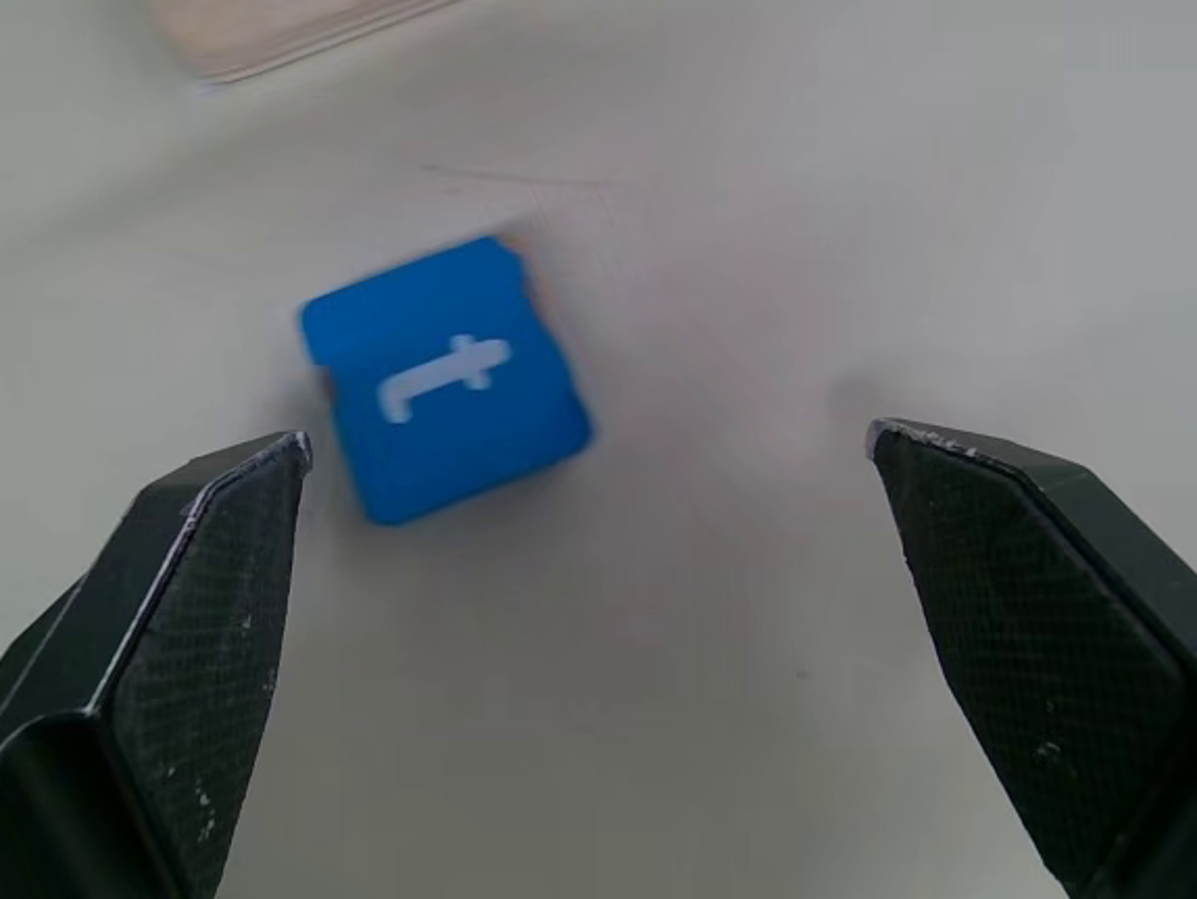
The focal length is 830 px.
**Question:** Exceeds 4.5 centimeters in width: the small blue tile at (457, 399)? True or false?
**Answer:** false

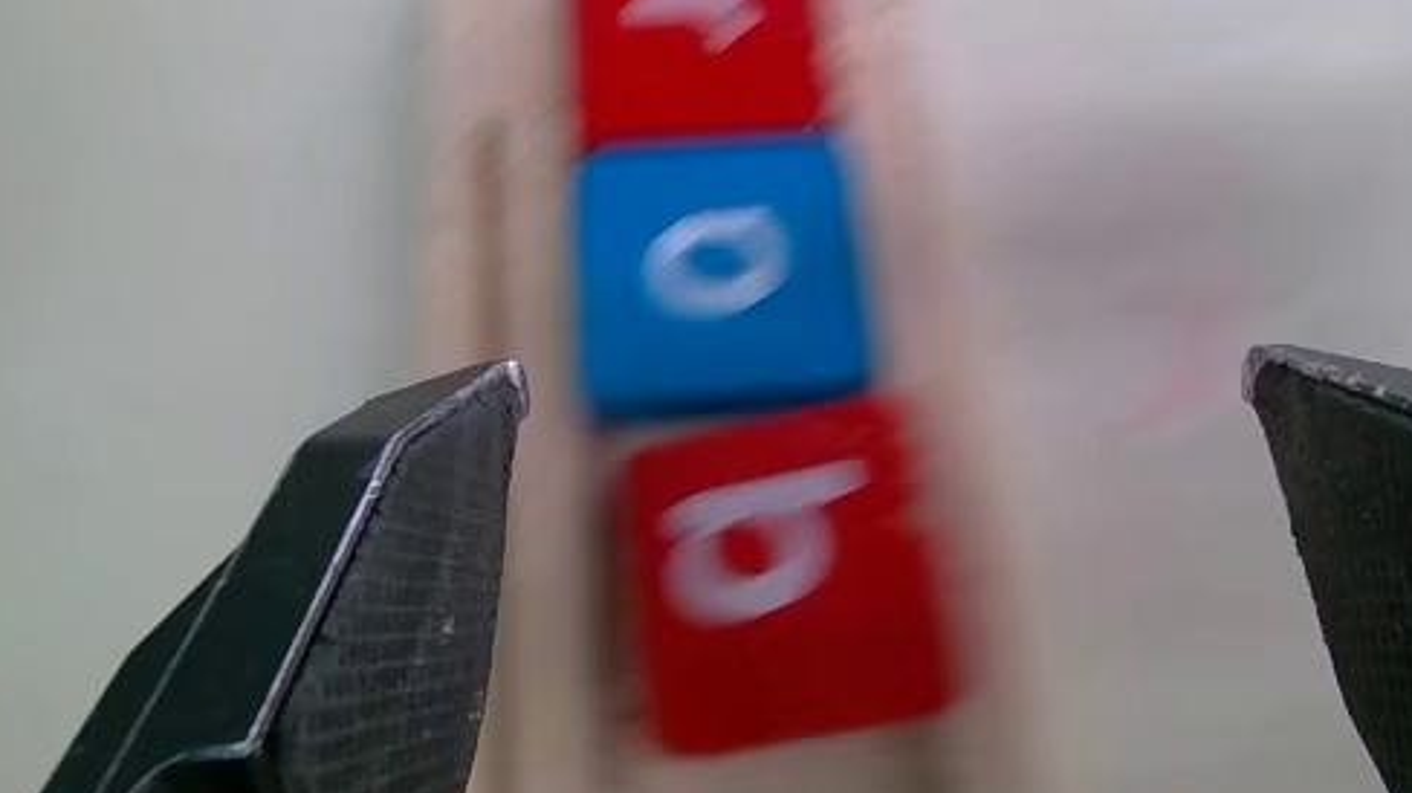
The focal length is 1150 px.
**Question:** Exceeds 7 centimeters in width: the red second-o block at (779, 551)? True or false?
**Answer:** false

